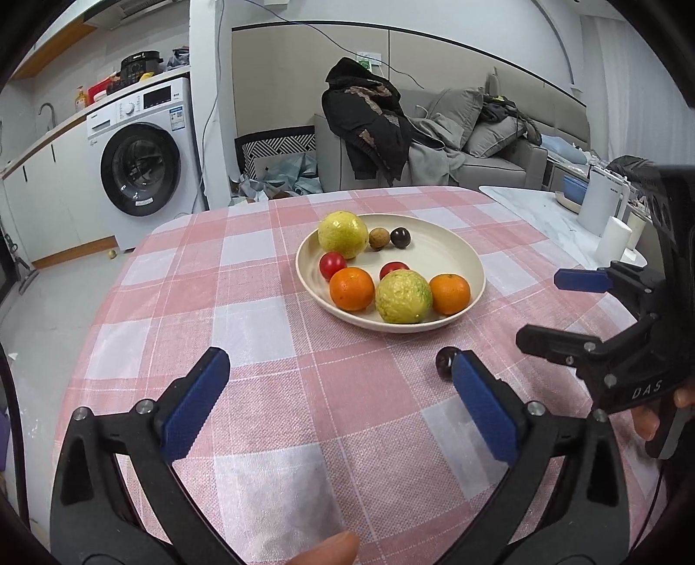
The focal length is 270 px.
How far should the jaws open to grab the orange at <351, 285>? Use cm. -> Roughly 3.8cm
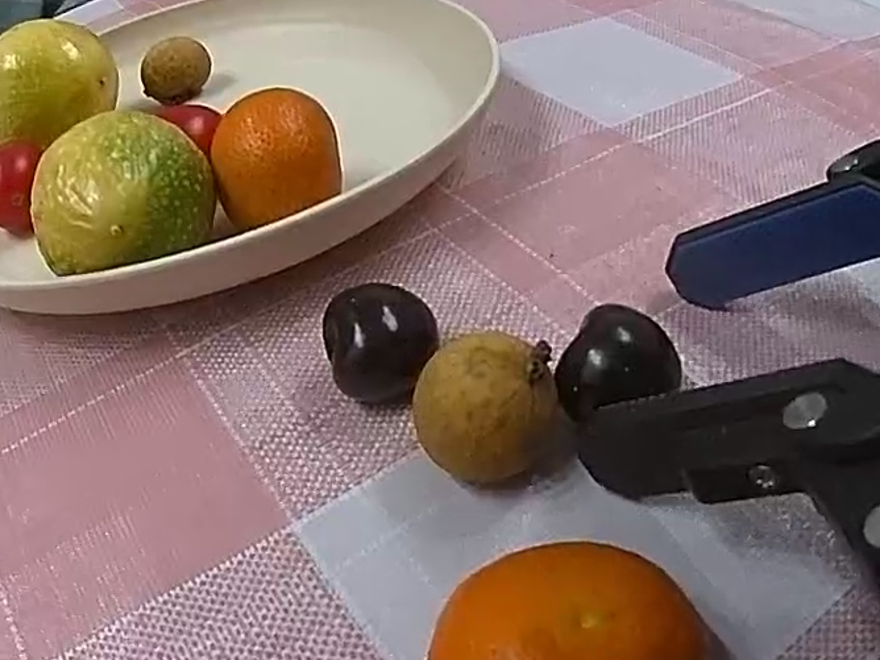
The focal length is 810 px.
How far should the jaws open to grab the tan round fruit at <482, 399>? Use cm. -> Roughly 2.6cm
